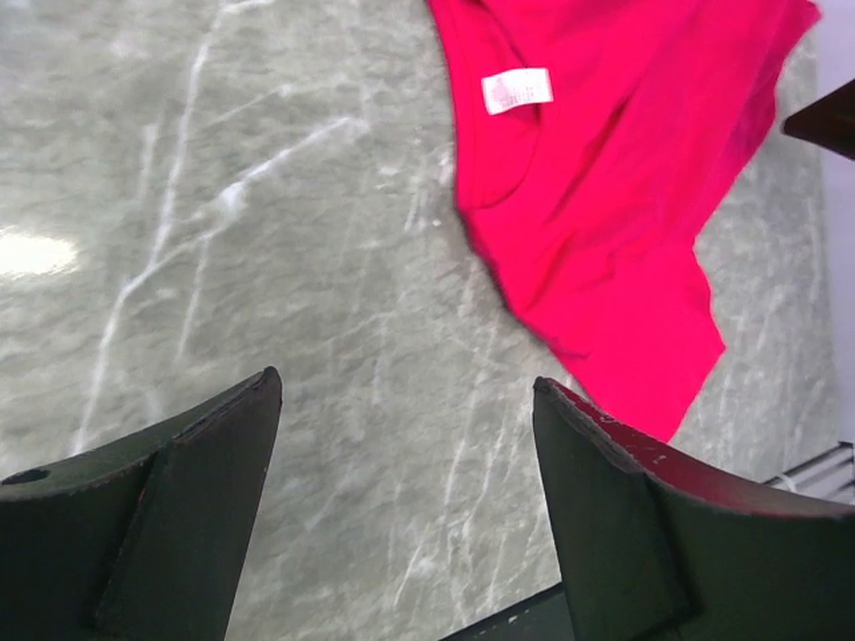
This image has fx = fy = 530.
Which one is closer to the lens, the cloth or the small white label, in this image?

The small white label.

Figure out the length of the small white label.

0.043 meters.

